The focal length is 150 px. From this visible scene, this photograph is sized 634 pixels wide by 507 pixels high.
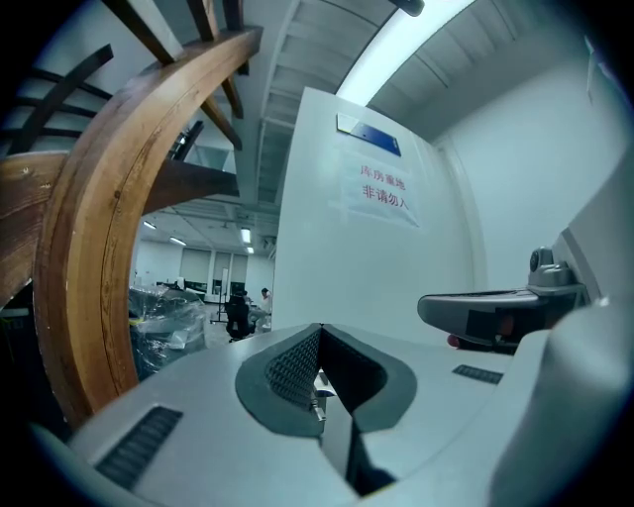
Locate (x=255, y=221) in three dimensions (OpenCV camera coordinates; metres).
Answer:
(-1.320, -0.640, 2.923)

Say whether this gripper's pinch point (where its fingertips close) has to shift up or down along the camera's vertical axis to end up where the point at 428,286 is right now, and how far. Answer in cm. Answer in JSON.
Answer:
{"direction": "down", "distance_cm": 6.0}

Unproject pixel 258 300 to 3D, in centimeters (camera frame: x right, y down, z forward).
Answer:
(-138.7, 110.6, 318.5)

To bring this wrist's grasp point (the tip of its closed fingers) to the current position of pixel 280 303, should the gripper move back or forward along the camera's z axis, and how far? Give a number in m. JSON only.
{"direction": "forward", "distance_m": 0.177}

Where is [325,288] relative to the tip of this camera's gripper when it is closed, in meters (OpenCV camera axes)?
(0.006, 0.026, 0.209)

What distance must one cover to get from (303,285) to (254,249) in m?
3.328

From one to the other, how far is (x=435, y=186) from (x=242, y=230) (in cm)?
348.4

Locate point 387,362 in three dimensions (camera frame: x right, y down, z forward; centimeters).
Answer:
(3.3, 5.4, 5.9)

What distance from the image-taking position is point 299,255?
31.4cm

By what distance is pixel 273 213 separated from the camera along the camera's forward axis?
7.734 ft

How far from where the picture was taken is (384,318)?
0.351 metres

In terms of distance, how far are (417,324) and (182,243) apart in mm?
4426

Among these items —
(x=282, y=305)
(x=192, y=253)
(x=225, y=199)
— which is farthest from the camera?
(x=192, y=253)

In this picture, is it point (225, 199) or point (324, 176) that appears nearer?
point (324, 176)

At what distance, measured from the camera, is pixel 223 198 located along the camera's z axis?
6.299 feet

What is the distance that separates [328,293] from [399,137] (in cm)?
72.6

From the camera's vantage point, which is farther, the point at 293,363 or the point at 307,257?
the point at 307,257

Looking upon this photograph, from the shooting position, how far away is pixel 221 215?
108.30 inches

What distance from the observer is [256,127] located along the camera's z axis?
89.2cm

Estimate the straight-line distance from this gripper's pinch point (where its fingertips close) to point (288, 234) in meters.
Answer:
0.235

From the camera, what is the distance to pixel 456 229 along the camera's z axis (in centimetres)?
53.8

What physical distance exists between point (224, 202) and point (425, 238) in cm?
251.2

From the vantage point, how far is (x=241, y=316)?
2392mm

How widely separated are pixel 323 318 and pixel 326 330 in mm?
228

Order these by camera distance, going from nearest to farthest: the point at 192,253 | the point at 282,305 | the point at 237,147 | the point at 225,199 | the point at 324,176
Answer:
the point at 282,305
the point at 324,176
the point at 237,147
the point at 225,199
the point at 192,253

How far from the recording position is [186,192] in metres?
0.559

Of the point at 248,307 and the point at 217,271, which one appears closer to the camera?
the point at 248,307
